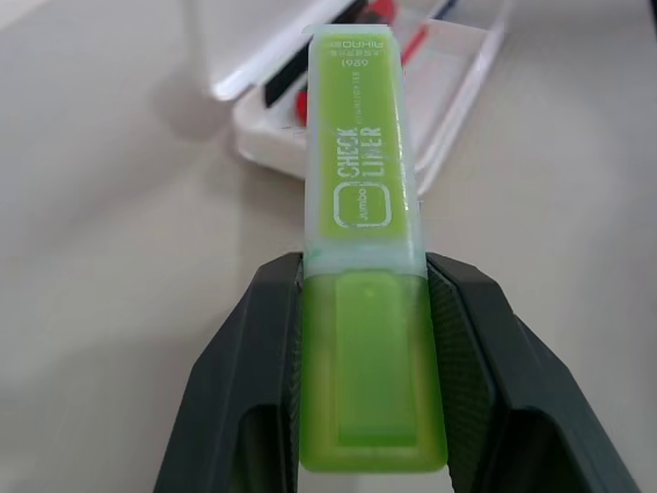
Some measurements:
Tell me the distance between the camera and the spot at pixel (275,362).
A. 10.7 cm
B. 18.3 cm
C. 6.2 cm
C
Tell me the distance between the camera and the spot at pixel (423,73).
A. 3.4 cm
B. 24.1 cm
C. 6.5 cm
D. 12.6 cm
B
Tell me the distance between the camera and the spot at pixel (278,368).
A. 6.1 cm
B. 13.1 cm
C. 27.9 cm
D. 2.9 cm
A
Tell me the distance between the camera and the spot at pixel (267,268).
A. 6.2 cm
B. 8.9 cm
C. 12.7 cm
B
Tell me the distance between the camera and the spot at pixel (389,138).
A. 18.8 cm
B. 33.1 cm
C. 6.0 cm
D. 10.6 cm
D
